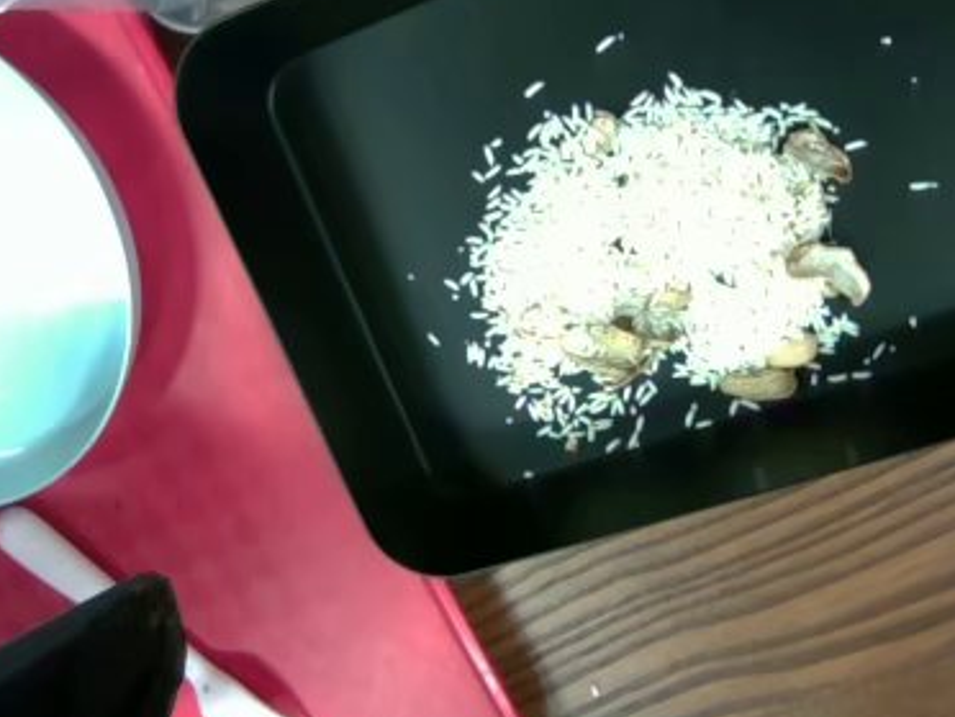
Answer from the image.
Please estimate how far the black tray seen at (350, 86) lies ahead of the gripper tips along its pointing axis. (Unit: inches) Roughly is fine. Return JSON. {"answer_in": 8}
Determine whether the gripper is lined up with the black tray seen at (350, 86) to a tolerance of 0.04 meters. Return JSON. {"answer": false}
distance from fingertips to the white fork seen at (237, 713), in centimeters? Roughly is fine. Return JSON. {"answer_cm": 31}
